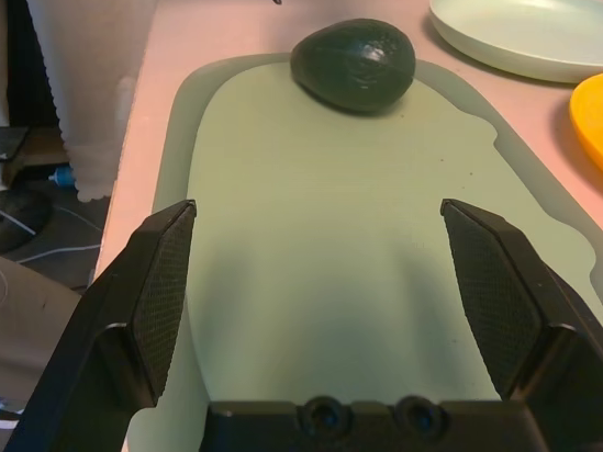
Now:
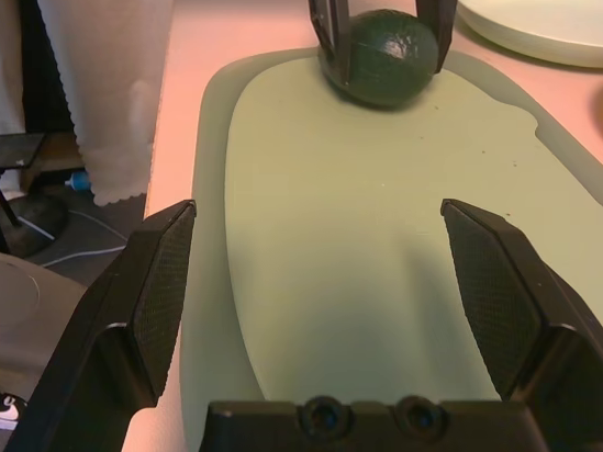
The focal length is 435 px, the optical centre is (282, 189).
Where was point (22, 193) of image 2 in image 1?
[4, 187]
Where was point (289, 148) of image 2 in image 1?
[254, 151]
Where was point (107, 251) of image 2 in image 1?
[88, 248]
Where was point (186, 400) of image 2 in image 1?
hidden
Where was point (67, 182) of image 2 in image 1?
[51, 177]
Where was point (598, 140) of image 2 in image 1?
[553, 153]
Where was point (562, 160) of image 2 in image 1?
[517, 171]
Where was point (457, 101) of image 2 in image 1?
[422, 110]
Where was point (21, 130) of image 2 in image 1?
[5, 123]
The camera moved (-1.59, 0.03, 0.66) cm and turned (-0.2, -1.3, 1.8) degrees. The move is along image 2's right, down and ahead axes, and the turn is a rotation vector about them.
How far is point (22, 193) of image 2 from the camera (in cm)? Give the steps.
Same point in image 1: (4, 187)
Lens distortion: small
Without the rotation = (4, 187) rotated by (0.2, 1.3, -1.8) degrees = (18, 194)
Shift in x = 18 - 22 = -4 px, too small to triangulate
Depth ≈ 118.3 cm
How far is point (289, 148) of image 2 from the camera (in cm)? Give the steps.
Same point in image 1: (254, 151)
Lens distortion: small
Without the rotation = (254, 151) rotated by (0.2, 1.3, -1.8) degrees = (263, 150)
Shift in x = 263 - 289 = -26 px
Pixels from centre = 263 - 282 = -19 px
Depth = (focal length * move right - pixels from centre * move ahead) / shift = (435 * (-1.59) - (-19) * 0.66) / (-26) = (-691.65 - (-12.54)) / (-26) = -679.11 / (-26) = 26.1 cm
